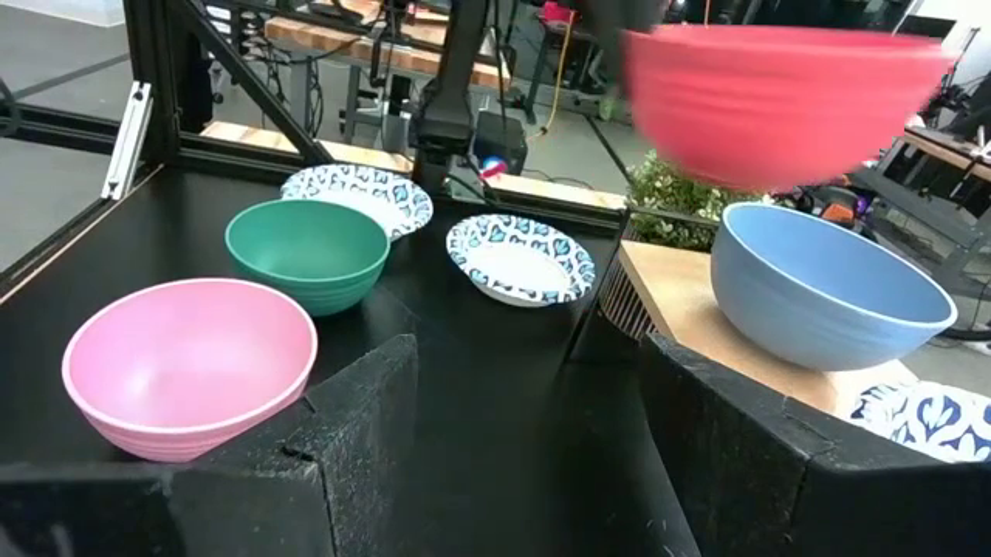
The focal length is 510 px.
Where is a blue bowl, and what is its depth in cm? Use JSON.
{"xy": [824, 296], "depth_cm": 28.7}
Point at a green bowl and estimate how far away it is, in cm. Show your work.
Position in the image: (307, 246)
Opposite edges: (243, 210), (374, 285)
Size in pixels = √((374 − 243)² + (285 − 210)²) = 151 px
Actual size ≈ 16.0 cm
Distance from the camera = focal length × actual size / size in pixels = 510 × 16.0 / 151 = 54.0 cm
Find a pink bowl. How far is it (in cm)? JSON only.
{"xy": [188, 362], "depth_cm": 40.9}
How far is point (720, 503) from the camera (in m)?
0.08
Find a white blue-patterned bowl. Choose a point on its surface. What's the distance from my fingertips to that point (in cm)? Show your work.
Where the fingertips would meet: pixel (540, 369), depth ≈ 10.9 cm
White blue-patterned bowl: pixel (528, 265), depth ≈ 70.3 cm
Forward = object depth − fingertip depth = 70.3 − 10.9 = 59.4 cm
Right of the fingertips ≈ 4.2 cm
Down from the fingertips ≈ -4.4 cm
Distance = √(forward² + right² + down²) = √(59.4² + 4.2² + (-4.4)²) = 59.7 cm
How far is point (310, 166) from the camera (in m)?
0.78
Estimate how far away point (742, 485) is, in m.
0.07
